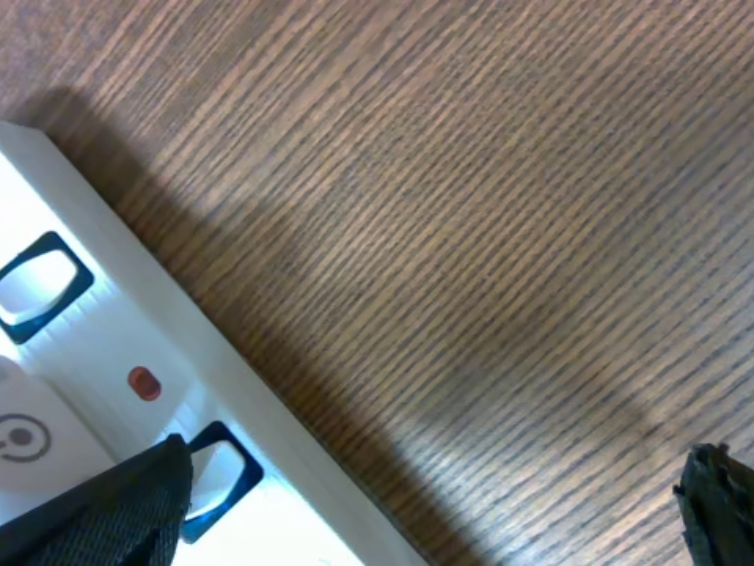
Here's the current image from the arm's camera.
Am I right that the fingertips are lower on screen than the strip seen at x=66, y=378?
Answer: Yes.
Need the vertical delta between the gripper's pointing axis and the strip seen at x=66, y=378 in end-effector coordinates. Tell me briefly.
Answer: That's 0.9 cm up, gripper frame.
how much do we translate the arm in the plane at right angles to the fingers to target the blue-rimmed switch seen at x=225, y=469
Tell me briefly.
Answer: It needs 4.3 cm left and 0.7 cm down.
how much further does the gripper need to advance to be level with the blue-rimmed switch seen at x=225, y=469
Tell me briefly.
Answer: About 0.7 cm.
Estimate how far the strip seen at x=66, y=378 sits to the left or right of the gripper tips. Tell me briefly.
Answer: Something like 7.7 cm left.
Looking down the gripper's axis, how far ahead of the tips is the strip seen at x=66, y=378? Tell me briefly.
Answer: 1.5 cm forward.
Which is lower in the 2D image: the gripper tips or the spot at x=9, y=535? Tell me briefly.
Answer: In the 2D image, the spot at x=9, y=535 appears lower than the gripper tips.
